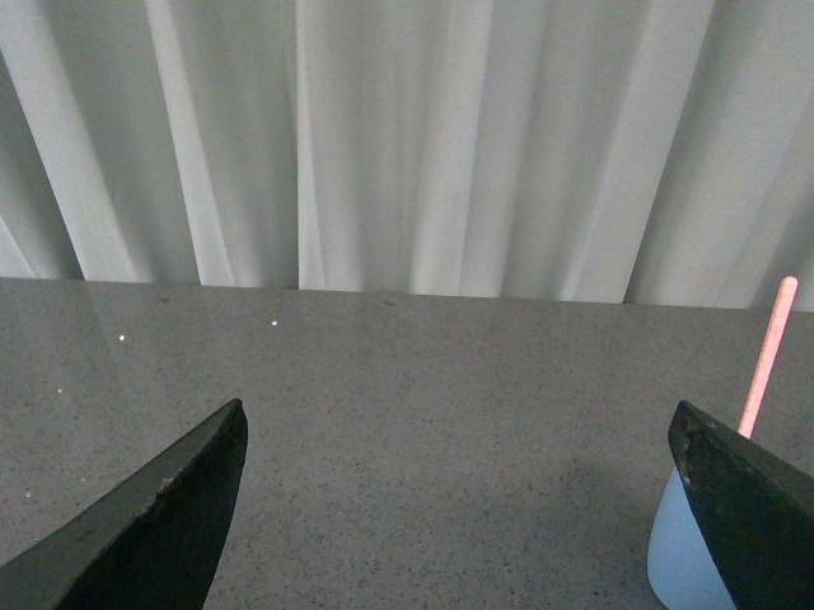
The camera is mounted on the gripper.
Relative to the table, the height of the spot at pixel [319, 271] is 3.4 centimetres.
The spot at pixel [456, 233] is 9.6 centimetres above the table.
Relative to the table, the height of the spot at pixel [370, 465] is 0.0 centimetres.
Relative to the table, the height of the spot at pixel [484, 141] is 20.7 centimetres.
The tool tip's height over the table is 26.9 centimetres.
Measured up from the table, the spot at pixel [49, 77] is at 26.0 centimetres.
